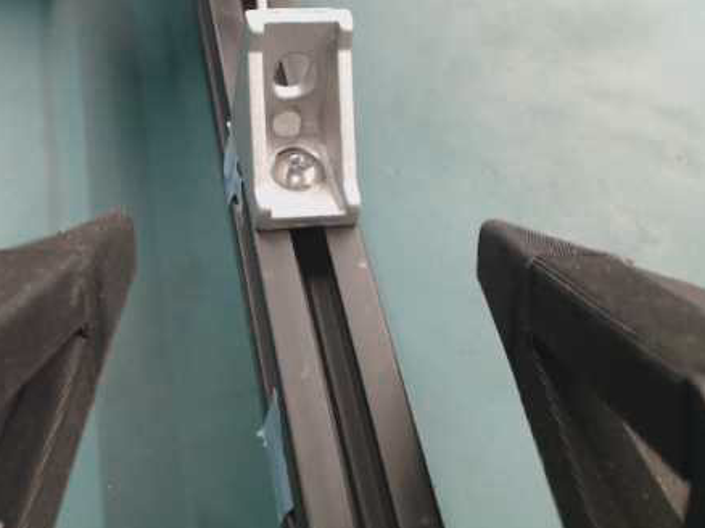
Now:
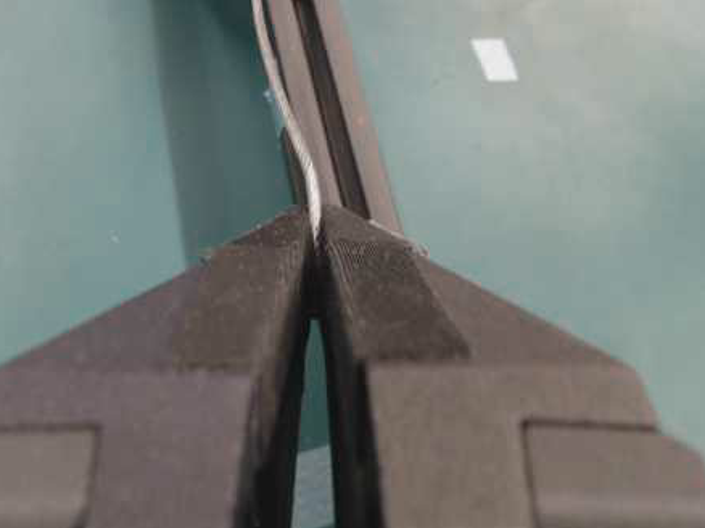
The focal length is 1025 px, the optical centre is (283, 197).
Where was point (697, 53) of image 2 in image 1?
out of view
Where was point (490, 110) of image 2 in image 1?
hidden
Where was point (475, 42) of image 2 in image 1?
hidden
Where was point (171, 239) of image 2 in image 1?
out of view
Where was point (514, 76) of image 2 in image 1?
hidden
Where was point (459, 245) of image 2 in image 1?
out of view
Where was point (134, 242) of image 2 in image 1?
out of view
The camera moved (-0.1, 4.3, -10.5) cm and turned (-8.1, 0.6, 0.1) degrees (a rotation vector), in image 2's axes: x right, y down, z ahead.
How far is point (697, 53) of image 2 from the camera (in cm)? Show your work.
Match in image 1: out of view, so can't triangulate
Depth ≈ 33.8 cm
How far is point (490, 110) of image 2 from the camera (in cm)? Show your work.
Match in image 1: hidden, so can't triangulate
Depth ≈ 31.2 cm
